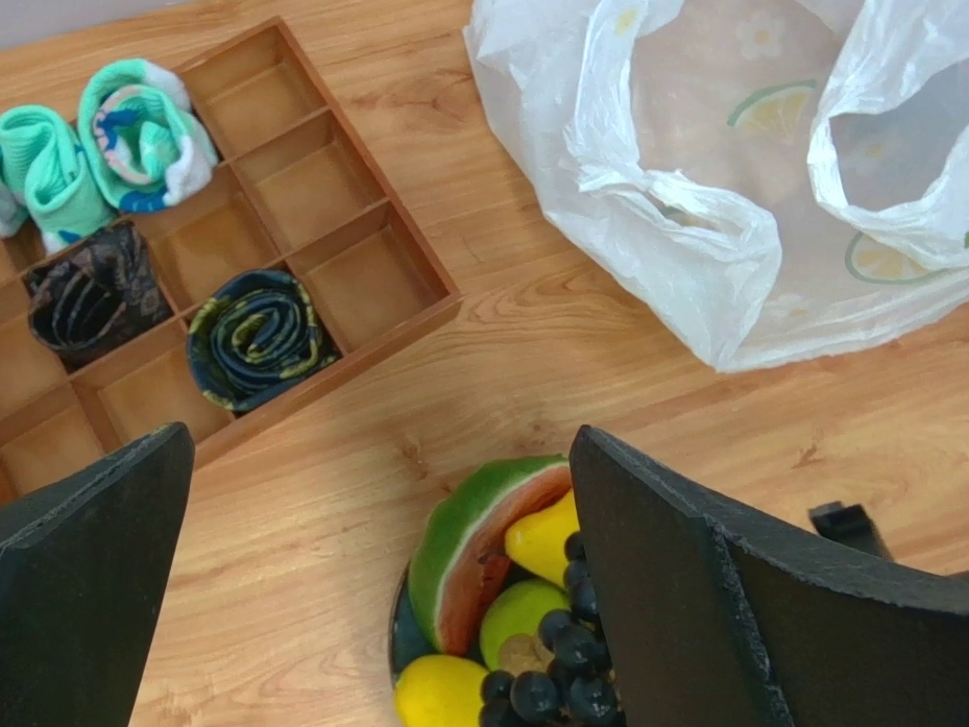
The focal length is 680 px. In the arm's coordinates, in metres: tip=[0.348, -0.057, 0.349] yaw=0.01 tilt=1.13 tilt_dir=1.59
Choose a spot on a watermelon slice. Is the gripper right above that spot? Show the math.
Watermelon slice: pixel (476, 539)
Where the gripper would land: (393, 508)
Error right in the picture ≈ 0.050 m
Error up in the picture ≈ -0.020 m
Picture right, in the arm's axes = (cos(yaw), sin(yaw)) = (cos(0.01), sin(0.01)) = (1.000, 0.010)
Picture up, in the arm's axes = (-sin(yaw), cos(yaw)) = (-0.010, 1.000)
Move = error right × picture right + error up × picture up = 0.050 × (1.000, 0.010) + (-0.020) × (-0.010, 1.000) = (0.050, -0.019) m
Target = tip + move = (0.348, -0.057) + (0.050, -0.019) = (0.398, -0.076) m
Length of the move = √(0.050² + (-0.019)²) = 0.053 m
Lined up (within 0.02 m)? 0.053 ≥ 0.02, so no
